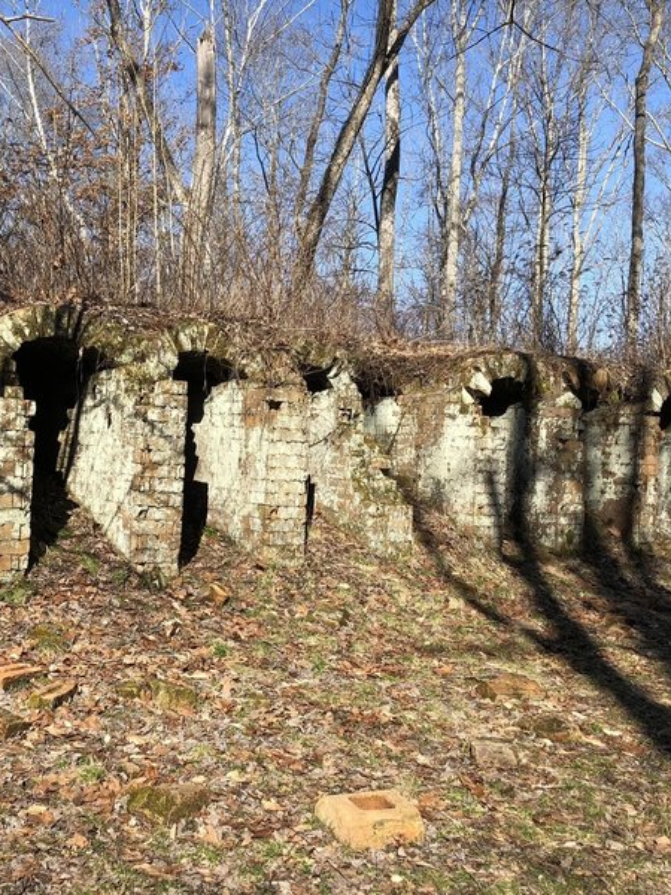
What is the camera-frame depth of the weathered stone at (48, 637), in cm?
764.3
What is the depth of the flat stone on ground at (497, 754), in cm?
625.0
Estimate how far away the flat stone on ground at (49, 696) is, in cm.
660.5
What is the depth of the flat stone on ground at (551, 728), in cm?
680.1
